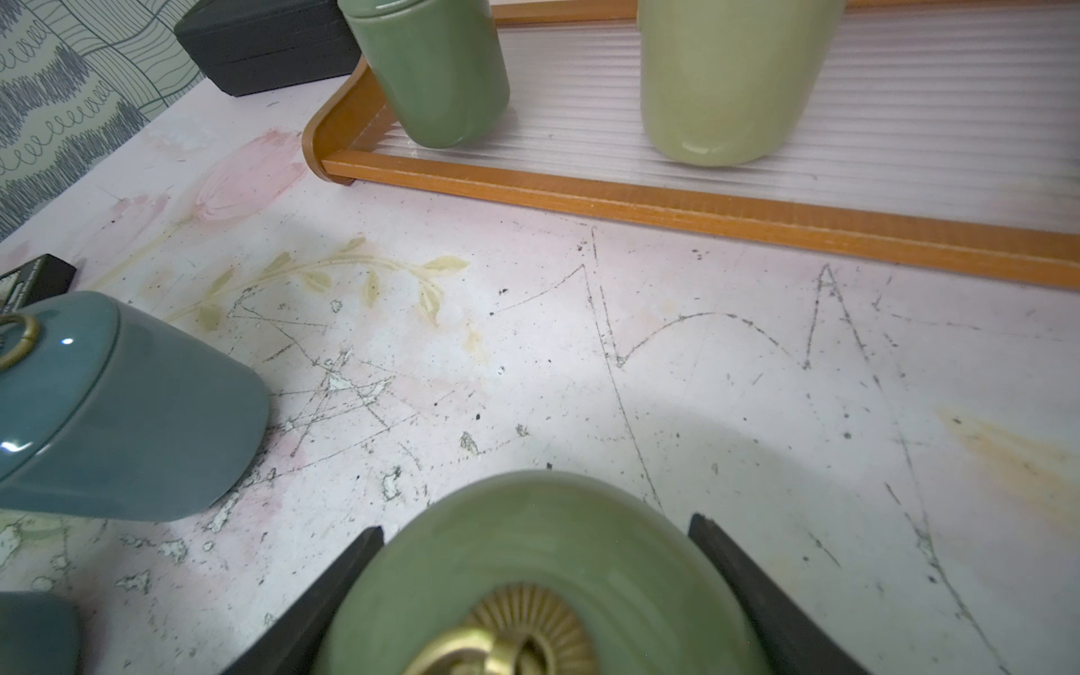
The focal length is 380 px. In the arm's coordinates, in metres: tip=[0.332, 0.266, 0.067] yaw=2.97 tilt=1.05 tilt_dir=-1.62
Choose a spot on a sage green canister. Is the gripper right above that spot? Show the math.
Sage green canister: pixel (429, 43)
Going straight down, the gripper lands at: (566, 561)
Offset right in the picture: about -0.049 m
Offset up in the picture: about 0.204 m
Picture right, in the arm's axes = (cos(yaw), sin(yaw)) = (cos(2.97), sin(2.97)) = (-0.985, 0.171)
Picture up, in the arm's axes = (-sin(yaw), cos(yaw)) = (-0.171, -0.985)
Move = offset right * picture right + offset up * picture up = -0.049 * (-0.985, 0.171) + 0.204 * (-0.171, -0.985) = (0.013, -0.209) m
New position = tip + move = (0.332, 0.266) + (0.013, -0.209) = (0.345, 0.057) m
Length of the move = sqrt(0.013^2 + (-0.209)^2) = 0.209 m
Lined up (within 0.02 m)? 0.209 >= 0.02, so no
